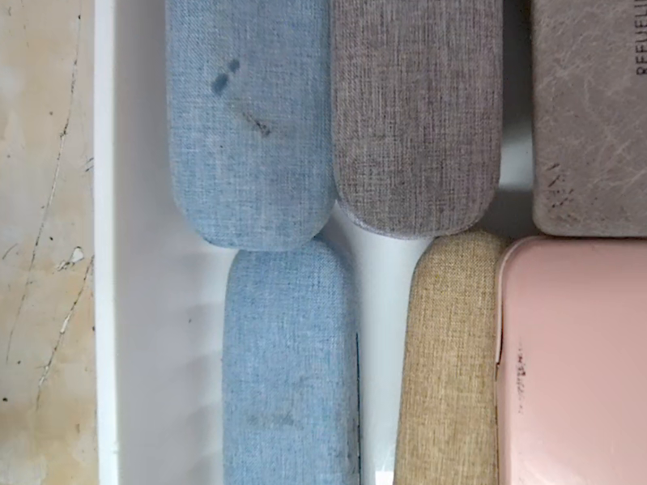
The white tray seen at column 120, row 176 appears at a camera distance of 220 mm.
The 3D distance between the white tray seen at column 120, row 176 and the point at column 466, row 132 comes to 130 mm.
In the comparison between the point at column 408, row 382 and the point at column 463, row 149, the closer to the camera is the point at column 463, row 149.
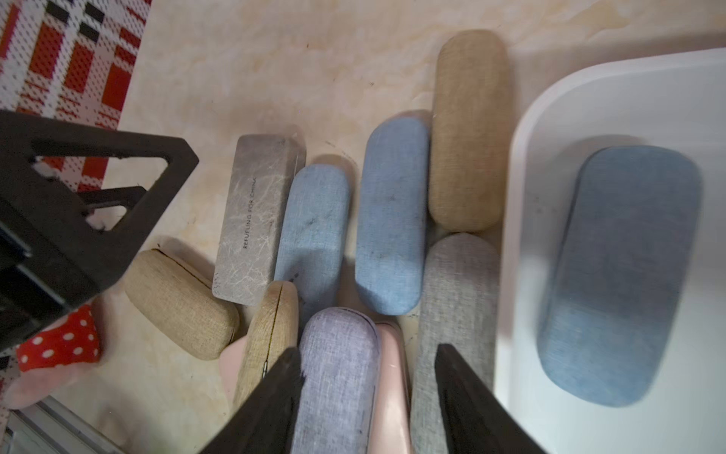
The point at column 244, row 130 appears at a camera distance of 321 mm.
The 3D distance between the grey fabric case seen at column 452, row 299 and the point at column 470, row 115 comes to 141 mm.
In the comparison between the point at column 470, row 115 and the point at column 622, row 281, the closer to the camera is the point at column 622, row 281.
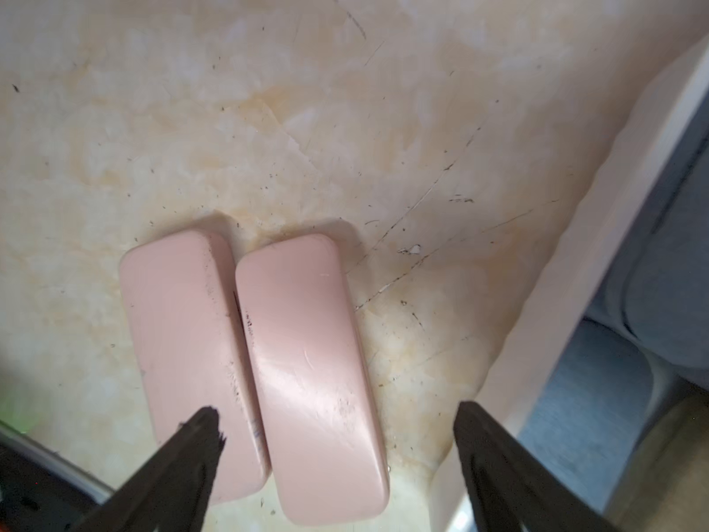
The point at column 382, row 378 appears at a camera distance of 209 mm.
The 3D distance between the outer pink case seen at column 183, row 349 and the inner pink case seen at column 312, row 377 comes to 85 mm.
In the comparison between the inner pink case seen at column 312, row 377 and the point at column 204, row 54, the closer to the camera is the inner pink case seen at column 312, row 377.
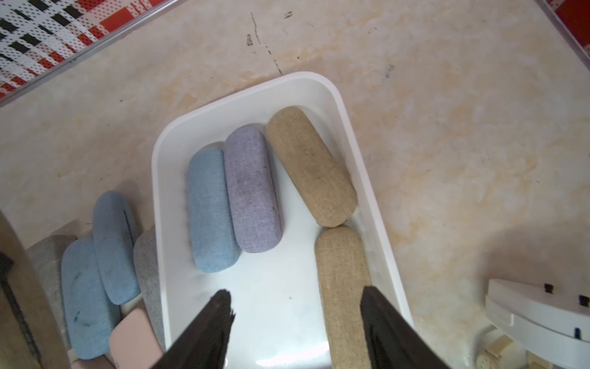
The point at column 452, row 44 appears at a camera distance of 314 mm.
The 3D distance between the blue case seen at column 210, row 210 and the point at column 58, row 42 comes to 512 mm.
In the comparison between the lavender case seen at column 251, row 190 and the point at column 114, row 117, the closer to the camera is the lavender case seen at column 251, row 190.
